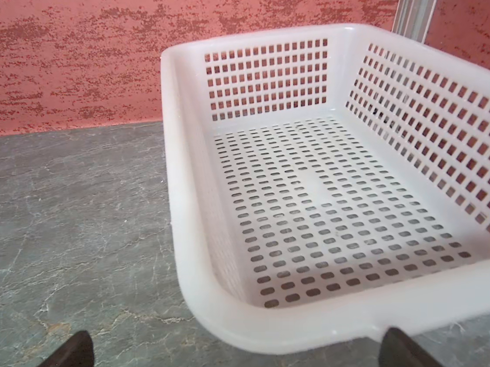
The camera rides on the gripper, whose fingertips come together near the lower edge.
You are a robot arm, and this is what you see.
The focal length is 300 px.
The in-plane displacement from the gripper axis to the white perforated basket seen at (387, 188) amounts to 15.5 centimetres right and 4.9 centimetres down.
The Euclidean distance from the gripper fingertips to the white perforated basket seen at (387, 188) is 25.1 centimetres.
